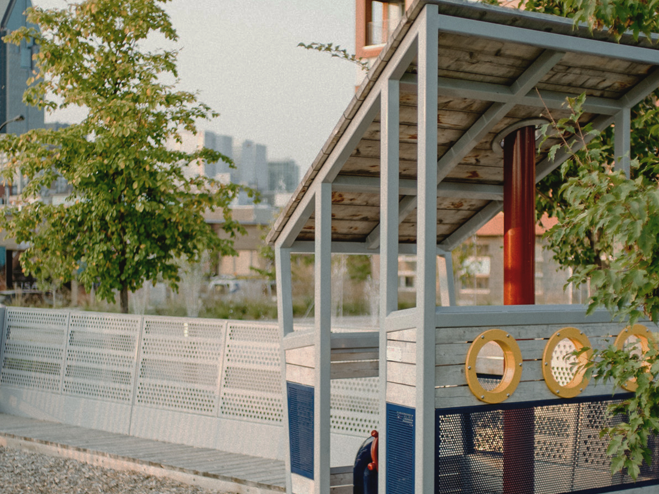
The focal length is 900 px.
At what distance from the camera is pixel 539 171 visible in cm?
708

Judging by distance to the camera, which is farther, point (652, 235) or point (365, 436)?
point (365, 436)

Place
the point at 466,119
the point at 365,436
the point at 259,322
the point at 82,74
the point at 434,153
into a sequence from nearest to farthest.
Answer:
the point at 434,153 < the point at 466,119 < the point at 365,436 < the point at 259,322 < the point at 82,74

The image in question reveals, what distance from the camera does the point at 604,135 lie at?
6.38m

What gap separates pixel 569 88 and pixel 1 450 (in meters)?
8.54

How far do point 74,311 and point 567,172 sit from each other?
296 inches

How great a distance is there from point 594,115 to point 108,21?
10.6m

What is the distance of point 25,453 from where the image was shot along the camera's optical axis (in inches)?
428

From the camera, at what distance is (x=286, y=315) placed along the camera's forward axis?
653 cm

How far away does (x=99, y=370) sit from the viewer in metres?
12.4

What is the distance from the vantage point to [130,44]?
15.6 metres

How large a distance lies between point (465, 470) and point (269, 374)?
17.9ft

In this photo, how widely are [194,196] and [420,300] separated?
10.9 metres

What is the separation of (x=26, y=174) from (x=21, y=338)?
9.71ft

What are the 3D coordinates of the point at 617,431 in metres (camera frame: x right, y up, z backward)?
(1.17, -0.75, -3.59)

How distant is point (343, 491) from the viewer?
6.38 metres

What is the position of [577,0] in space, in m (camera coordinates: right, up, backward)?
(1.05, 1.04, -3.87)

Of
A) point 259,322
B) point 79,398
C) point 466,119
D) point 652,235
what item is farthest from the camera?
point 79,398

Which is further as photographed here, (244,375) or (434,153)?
(244,375)

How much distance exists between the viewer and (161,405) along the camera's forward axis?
11.5 metres

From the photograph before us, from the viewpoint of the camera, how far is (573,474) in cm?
530

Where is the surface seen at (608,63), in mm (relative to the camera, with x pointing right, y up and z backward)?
(1775, 1167, -5775)

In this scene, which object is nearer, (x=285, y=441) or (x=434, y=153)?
(x=434, y=153)
